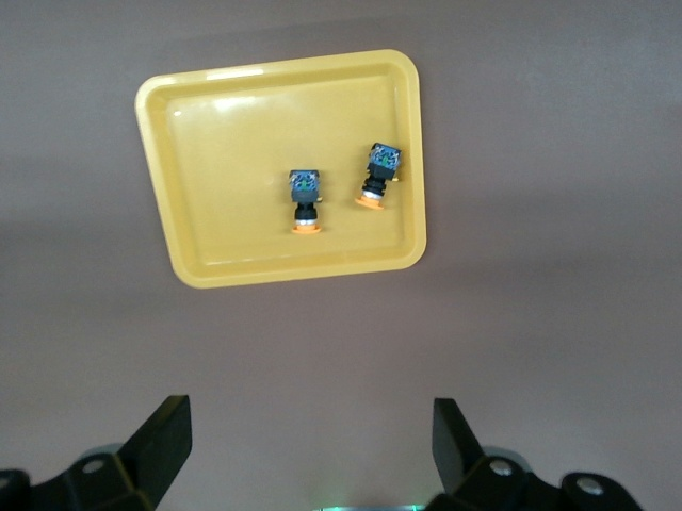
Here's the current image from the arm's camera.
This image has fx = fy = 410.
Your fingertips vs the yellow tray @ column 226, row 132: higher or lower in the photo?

In the photo, the fingertips appear lower than the yellow tray @ column 226, row 132.

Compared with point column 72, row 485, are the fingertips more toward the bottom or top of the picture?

The fingertips are nearer the top of the picture than point column 72, row 485.

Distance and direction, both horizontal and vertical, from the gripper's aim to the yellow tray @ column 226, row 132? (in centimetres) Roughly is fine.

For the TCP to aim directly at the yellow tray @ column 226, row 132, the required in-plane correction is 13 cm left and 18 cm up.

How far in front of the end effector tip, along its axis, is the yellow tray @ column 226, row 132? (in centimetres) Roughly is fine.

The yellow tray @ column 226, row 132 lies ahead of the gripper tips, along the gripper axis, by 38 cm.

